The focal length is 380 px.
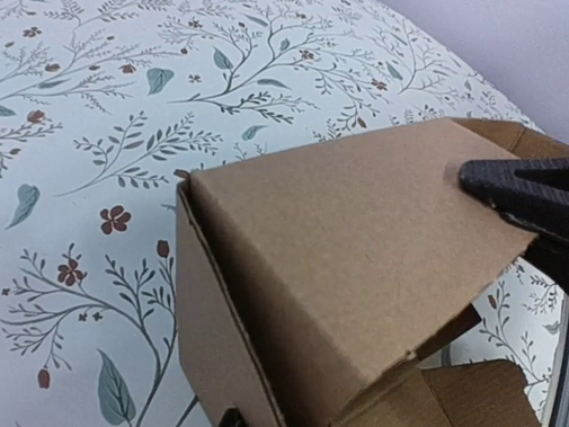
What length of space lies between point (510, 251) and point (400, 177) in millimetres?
32

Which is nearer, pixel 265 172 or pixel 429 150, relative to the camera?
pixel 265 172

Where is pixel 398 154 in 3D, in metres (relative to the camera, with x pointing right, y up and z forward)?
(0.031, 0.016, 0.100)

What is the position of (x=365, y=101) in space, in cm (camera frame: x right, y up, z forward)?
(7.1, 9.7, 32.2)

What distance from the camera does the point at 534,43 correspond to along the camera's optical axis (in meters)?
0.468

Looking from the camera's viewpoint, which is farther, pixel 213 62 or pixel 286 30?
pixel 286 30

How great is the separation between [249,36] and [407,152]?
27.3cm

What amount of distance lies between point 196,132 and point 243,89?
0.209 ft

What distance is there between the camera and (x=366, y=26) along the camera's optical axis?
1.452ft

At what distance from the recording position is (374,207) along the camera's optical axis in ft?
0.258

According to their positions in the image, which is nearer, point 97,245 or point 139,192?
point 97,245

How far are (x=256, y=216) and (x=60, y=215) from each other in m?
0.143

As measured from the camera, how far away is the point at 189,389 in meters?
0.145

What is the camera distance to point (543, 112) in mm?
509

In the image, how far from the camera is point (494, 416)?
0.152 meters

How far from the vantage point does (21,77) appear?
0.688 ft

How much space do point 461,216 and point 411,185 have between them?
0.047 ft

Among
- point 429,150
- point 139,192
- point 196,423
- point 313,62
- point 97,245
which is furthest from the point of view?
point 313,62

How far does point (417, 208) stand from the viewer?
81mm

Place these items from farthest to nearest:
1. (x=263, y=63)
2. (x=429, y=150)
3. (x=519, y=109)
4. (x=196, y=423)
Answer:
(x=519, y=109)
(x=263, y=63)
(x=196, y=423)
(x=429, y=150)

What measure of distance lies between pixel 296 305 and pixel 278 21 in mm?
372

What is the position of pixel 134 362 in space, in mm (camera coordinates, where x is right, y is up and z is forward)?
(-62, -62, 143)

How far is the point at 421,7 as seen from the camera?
0.551 meters
